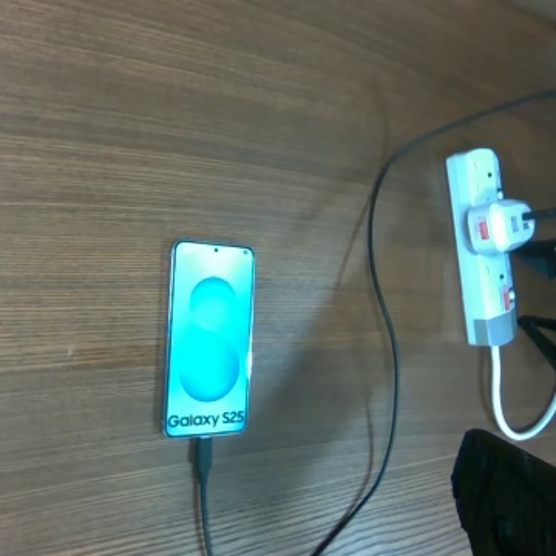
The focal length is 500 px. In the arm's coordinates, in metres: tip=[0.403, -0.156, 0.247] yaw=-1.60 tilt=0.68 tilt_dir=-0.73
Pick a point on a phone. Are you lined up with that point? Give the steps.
Phone: at (212, 269)
Going straight down, the gripper lands at: (27, 344)
Error right in the image ≈ 0.130 m
Error up in the image ≈ 0.054 m
Image right, in the arm's axes = (cos(yaw), sin(yaw)) = (cos(-1.60), sin(-1.60)) = (-0.029, -1.000)
Image up, in the arm's axes = (-sin(yaw), cos(yaw)) = (1.000, -0.029)
Move = error right × image right + error up × image up = 0.130 × (-0.029, -1.000) + 0.054 × (1.000, -0.029) = (0.050, -0.132) m
New position = tip + move = (0.403, -0.156) + (0.050, -0.132) = (0.453, -0.288) m
Length of the move = √(0.050² + (-0.132)²) = 0.141 m
Lined up (within 0.02 m)? 0.141 ≥ 0.02, so no
